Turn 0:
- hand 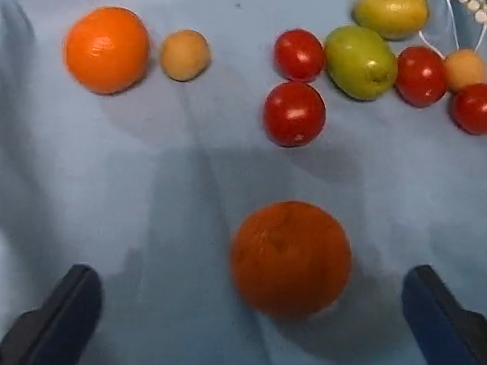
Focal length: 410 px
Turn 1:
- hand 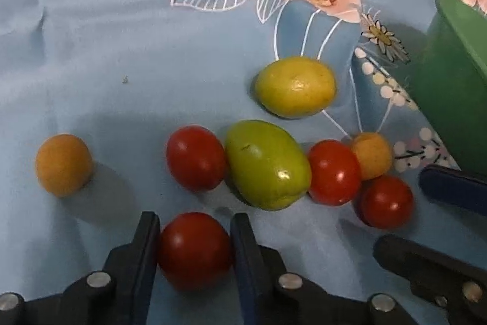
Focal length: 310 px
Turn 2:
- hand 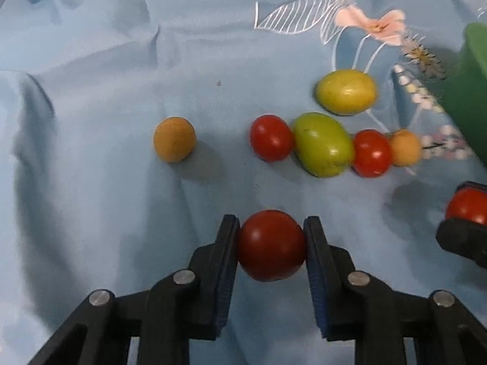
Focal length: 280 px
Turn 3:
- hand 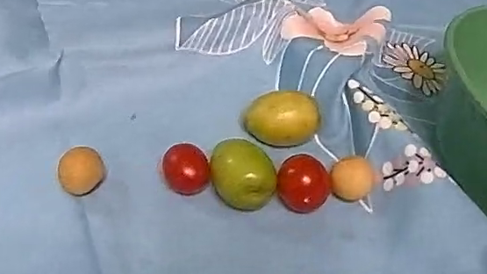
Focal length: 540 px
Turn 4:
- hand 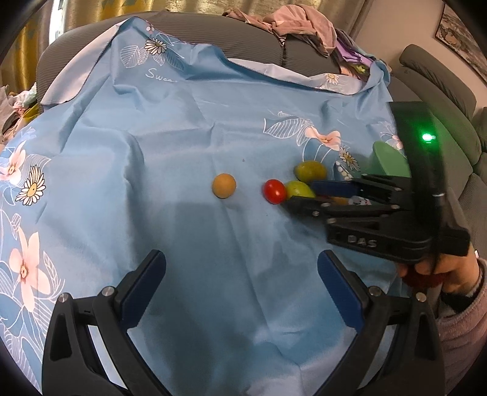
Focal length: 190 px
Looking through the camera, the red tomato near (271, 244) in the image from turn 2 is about 10 cm away.
